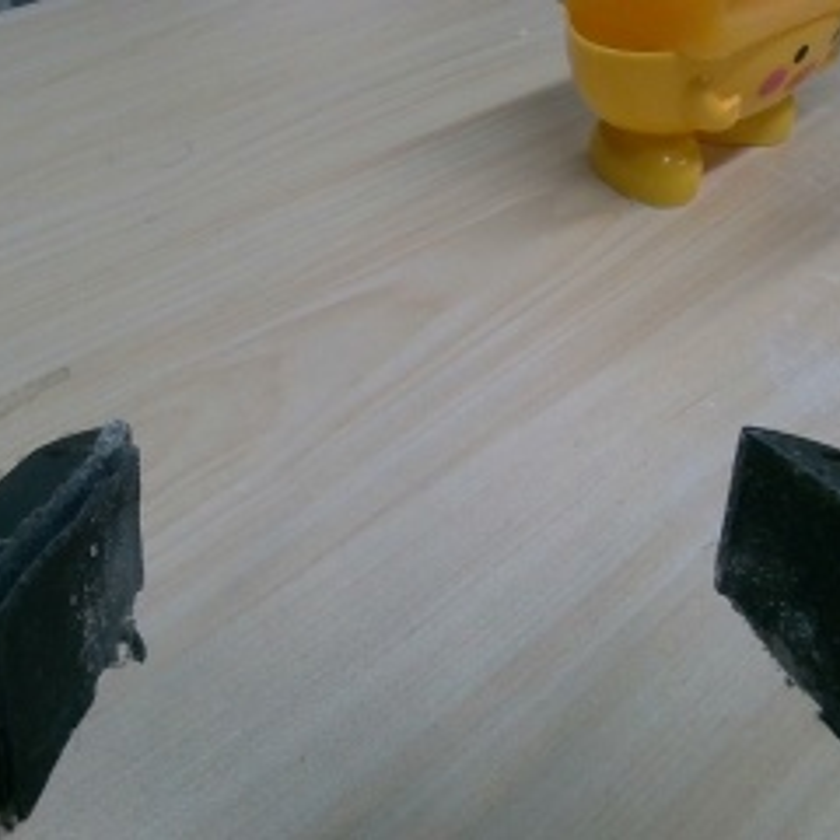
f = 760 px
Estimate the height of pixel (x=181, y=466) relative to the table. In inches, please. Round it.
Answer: 0
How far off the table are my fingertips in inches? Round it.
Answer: 3
